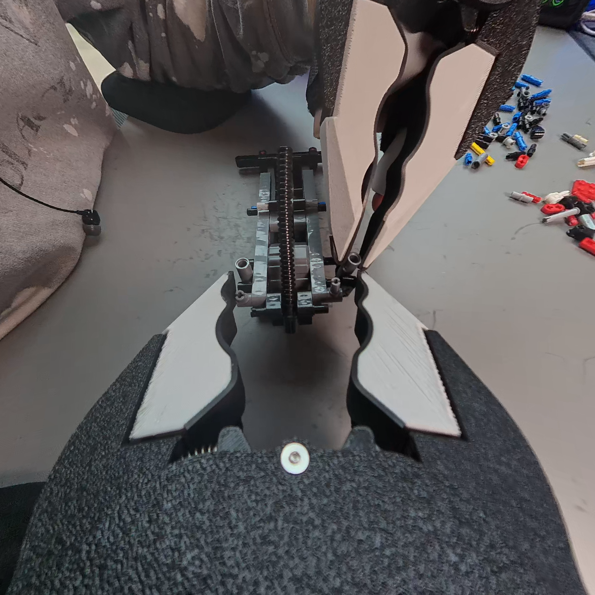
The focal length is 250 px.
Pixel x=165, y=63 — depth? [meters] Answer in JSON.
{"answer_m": 0.259}
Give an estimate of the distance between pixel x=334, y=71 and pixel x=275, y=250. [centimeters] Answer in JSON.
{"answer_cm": 8.5}
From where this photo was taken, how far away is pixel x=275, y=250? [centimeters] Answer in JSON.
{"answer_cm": 15.1}
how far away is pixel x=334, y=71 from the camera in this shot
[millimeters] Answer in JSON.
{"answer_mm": 101}
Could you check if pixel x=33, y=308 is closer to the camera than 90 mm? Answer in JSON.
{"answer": false}
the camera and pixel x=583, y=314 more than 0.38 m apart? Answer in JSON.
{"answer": false}
